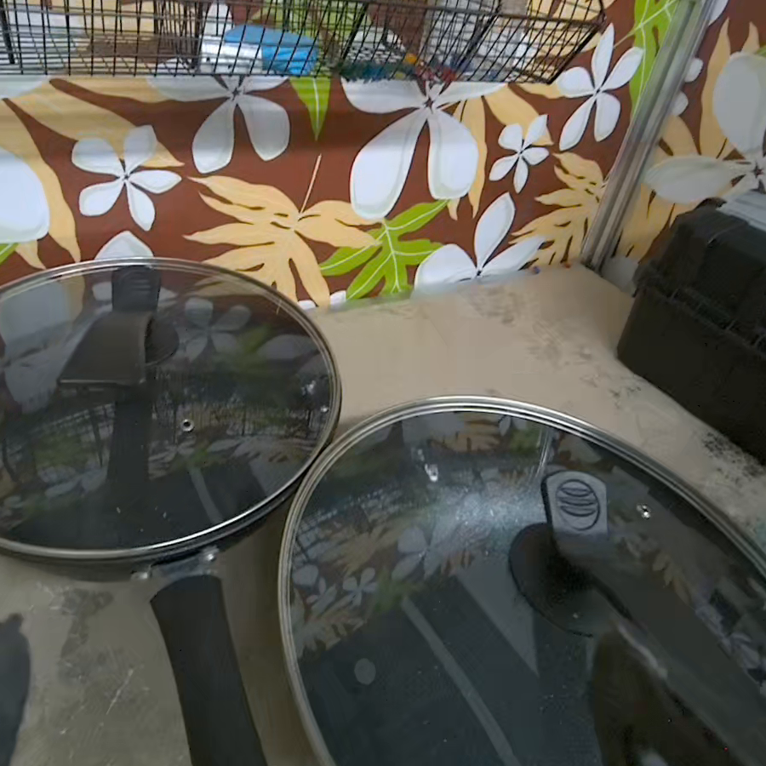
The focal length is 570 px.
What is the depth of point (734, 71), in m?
0.722
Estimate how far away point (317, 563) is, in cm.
33.8
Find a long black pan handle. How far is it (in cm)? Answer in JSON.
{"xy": [210, 713], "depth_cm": 23.9}
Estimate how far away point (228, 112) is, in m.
0.551
